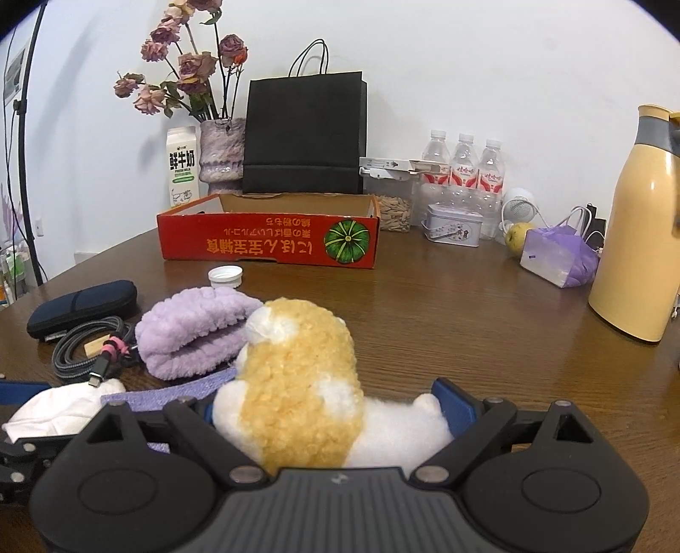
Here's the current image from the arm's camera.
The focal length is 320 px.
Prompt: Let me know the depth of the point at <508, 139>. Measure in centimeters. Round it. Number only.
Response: 56

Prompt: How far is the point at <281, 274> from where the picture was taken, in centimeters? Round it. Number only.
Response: 39

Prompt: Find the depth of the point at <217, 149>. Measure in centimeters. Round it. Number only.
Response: 59

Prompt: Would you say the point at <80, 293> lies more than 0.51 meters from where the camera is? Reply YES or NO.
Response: NO

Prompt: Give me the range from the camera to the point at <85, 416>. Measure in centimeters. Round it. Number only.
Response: 14

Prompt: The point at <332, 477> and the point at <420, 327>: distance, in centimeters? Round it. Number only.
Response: 25

